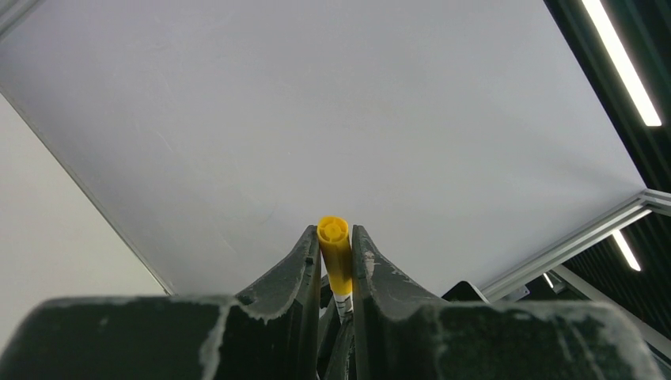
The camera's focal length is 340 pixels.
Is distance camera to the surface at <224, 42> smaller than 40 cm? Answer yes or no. no
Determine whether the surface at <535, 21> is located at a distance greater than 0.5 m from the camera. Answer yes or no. yes
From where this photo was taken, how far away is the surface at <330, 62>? It's 66.9 cm away.
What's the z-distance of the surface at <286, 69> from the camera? 67.4 cm.
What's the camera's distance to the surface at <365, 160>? The camera is 70.6 cm from the surface at <365, 160>.
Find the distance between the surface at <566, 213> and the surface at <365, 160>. That's roughly 44.2 cm.
